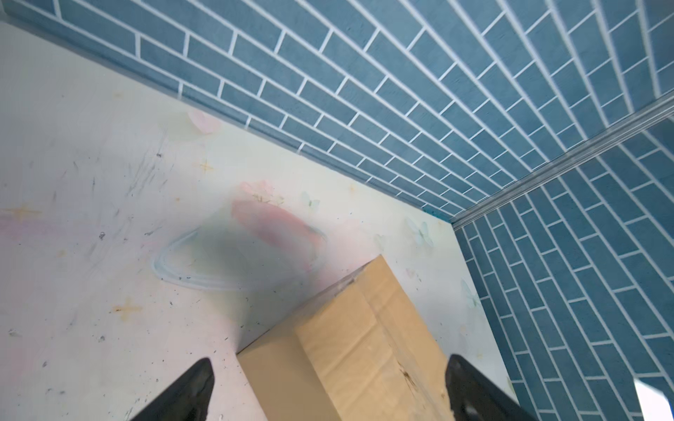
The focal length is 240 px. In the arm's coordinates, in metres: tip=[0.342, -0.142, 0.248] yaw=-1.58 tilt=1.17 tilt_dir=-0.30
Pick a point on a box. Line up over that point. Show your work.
Box: pixel (364, 346)
Spot straight below the gripper: (198, 395)
Offset right in the picture: about 0.084 m
Offset up in the picture: about 0.027 m
Picture right, in the arm's axes = (cos(yaw), sin(yaw)) = (cos(-1.58), sin(-1.58)) = (-0.009, -1.000)
Picture up, in the arm's axes = (-sin(yaw), cos(yaw)) = (1.000, -0.009)
Move = offset right * picture right + offset up * picture up = 0.084 * (-0.009, -1.000) + 0.027 * (1.000, -0.009) = (0.026, -0.084) m
Target = tip + move = (0.342, -0.142) + (0.026, -0.084) = (0.368, -0.226) m
Length of the move = sqrt(0.026^2 + (-0.084)^2) = 0.088 m
Lined up to begin with (within 0.02 m)? 0.088 >= 0.02, so no
